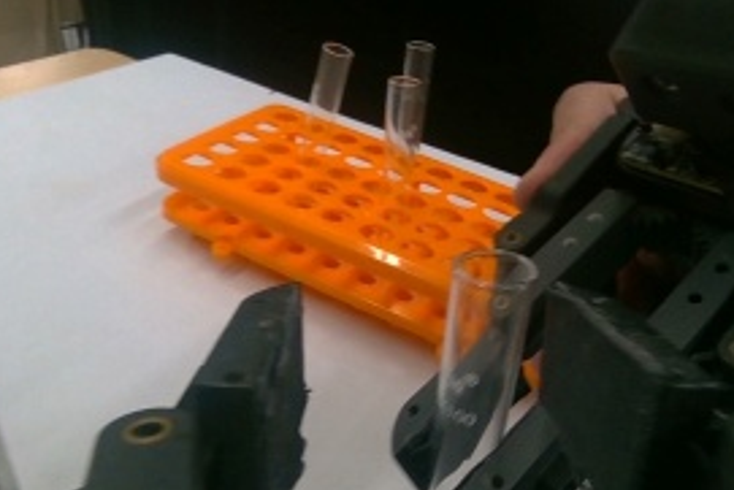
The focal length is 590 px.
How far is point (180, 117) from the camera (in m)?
0.473
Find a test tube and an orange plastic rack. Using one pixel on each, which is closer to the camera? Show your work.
Test tube: pixel (486, 304), depth ≈ 11.2 cm
Orange plastic rack: pixel (291, 196), depth ≈ 31.2 cm
Comparison: 11.2 < 31.2
Closer to the camera: test tube
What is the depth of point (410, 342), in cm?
31.1
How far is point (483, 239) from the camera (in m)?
0.311
